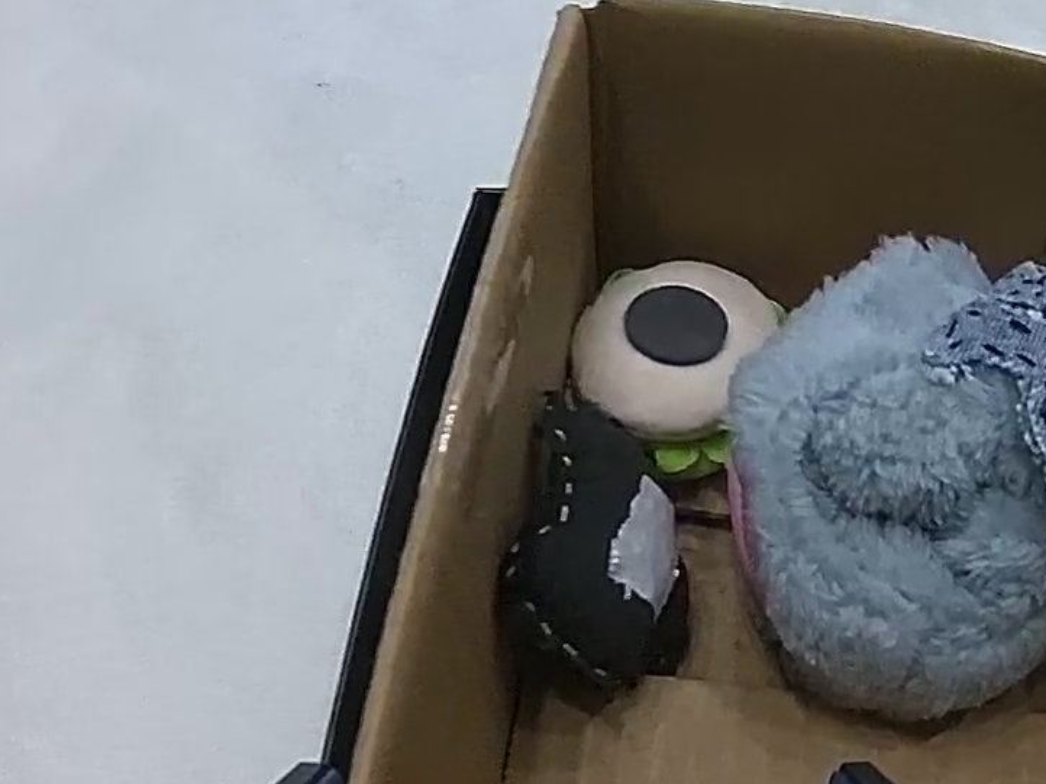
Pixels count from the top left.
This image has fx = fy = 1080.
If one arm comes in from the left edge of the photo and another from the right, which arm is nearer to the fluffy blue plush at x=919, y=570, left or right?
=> right
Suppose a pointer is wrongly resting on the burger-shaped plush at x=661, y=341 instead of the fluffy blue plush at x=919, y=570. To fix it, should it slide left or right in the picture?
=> right
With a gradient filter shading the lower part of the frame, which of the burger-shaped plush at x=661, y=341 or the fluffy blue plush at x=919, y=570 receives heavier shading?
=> the fluffy blue plush
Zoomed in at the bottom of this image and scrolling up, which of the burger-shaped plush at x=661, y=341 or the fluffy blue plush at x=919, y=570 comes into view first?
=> the fluffy blue plush
